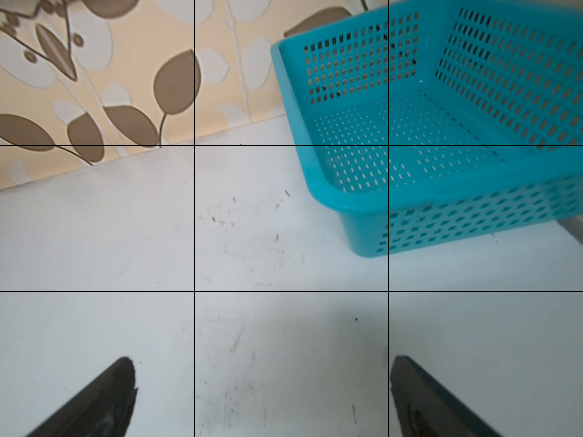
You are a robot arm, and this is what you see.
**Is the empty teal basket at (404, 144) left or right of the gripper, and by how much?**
Right: 184 mm

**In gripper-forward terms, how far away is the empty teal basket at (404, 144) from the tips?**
270 mm

